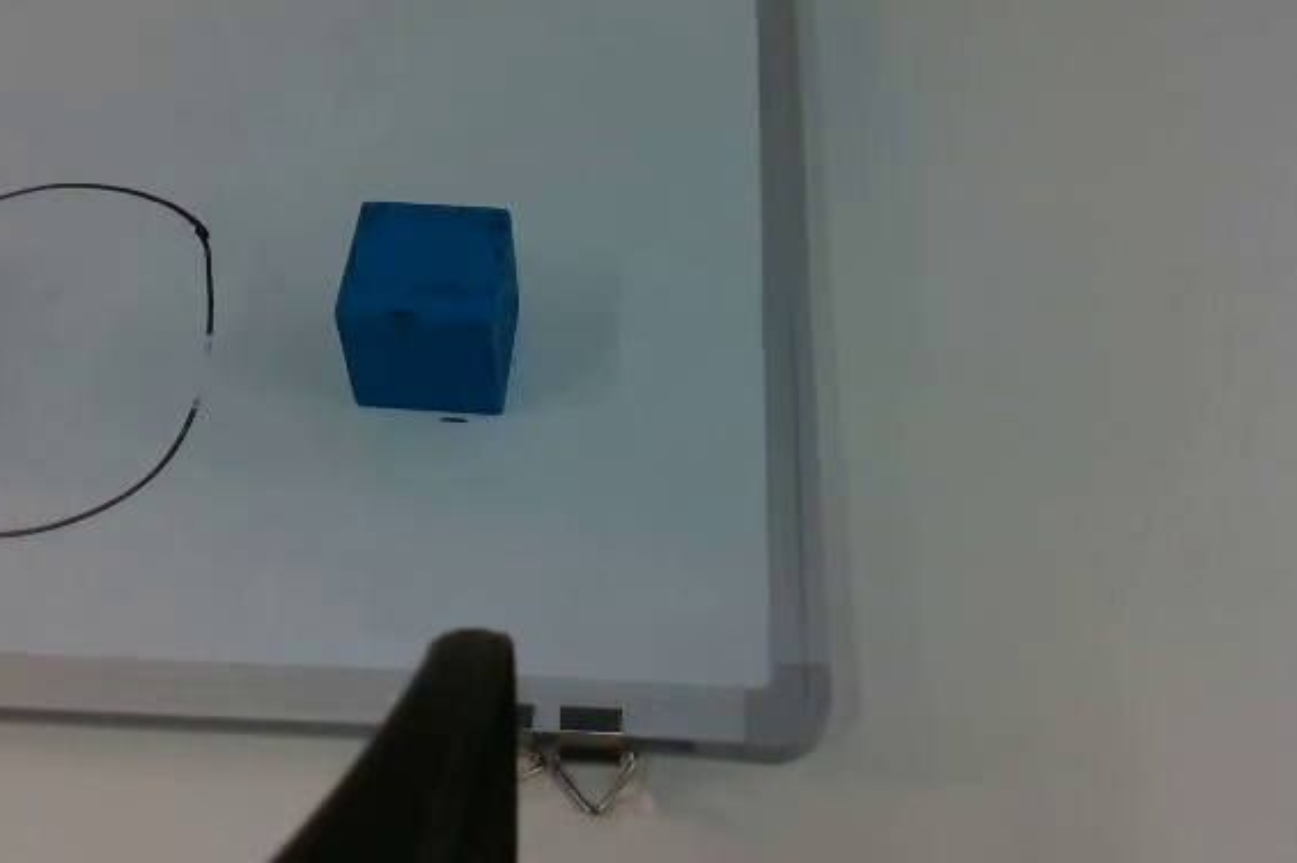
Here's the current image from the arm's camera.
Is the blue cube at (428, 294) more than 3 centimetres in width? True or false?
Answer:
true
